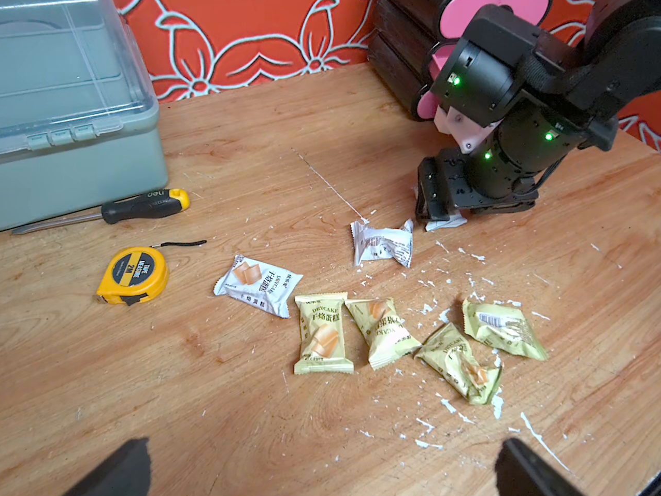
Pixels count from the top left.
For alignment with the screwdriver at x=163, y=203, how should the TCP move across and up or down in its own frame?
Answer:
left 18.5 cm, down 4.7 cm
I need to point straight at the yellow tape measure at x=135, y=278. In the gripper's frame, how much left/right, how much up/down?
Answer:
left 18.6 cm, down 9.0 cm
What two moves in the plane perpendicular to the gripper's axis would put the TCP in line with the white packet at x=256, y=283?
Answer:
left 6.4 cm, down 10.0 cm
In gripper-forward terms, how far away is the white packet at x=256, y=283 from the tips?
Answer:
about 25.2 cm
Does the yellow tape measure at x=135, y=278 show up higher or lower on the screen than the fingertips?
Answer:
higher
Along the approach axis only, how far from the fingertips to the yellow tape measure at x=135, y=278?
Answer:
about 24.5 cm
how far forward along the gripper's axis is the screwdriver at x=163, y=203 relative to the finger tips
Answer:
about 33.7 cm
